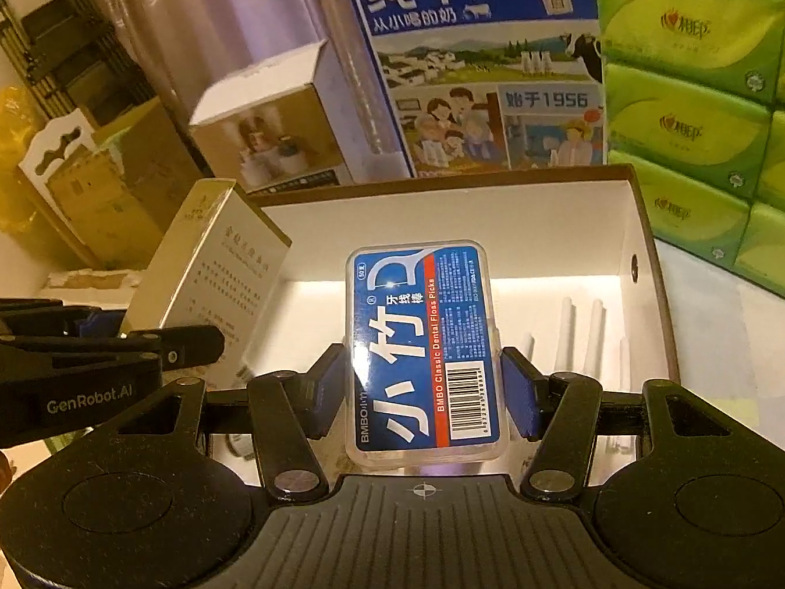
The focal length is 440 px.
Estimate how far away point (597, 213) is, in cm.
30.1
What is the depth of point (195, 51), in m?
1.335
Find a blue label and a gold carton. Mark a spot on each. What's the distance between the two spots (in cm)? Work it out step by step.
Blue label: pixel (425, 343), depth ≈ 13.4 cm
Gold carton: pixel (215, 273), depth ≈ 19.5 cm
Difference across the image ≈ 10.3 cm
Depth difference = 19.5 − 13.4 = 6.1 cm
Straight-line distance = √(difference across the image² + depth difference²) = √(10.3² + 6.1²) = 12.0 cm
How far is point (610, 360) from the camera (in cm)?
30.0
